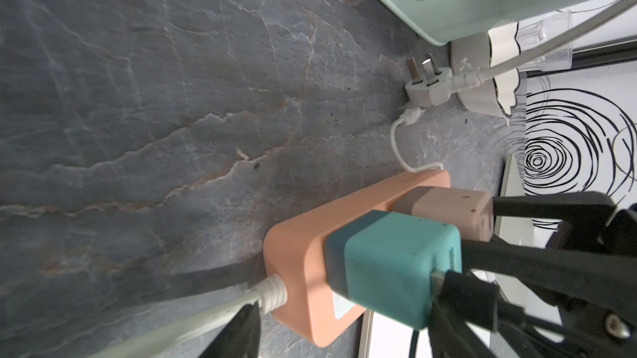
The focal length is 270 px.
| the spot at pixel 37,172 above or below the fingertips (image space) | Above |
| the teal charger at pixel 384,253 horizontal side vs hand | Right |
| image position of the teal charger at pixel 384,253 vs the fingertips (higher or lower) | Higher |
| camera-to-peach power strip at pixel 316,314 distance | 115 mm |
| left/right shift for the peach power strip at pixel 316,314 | 11 mm to the left |
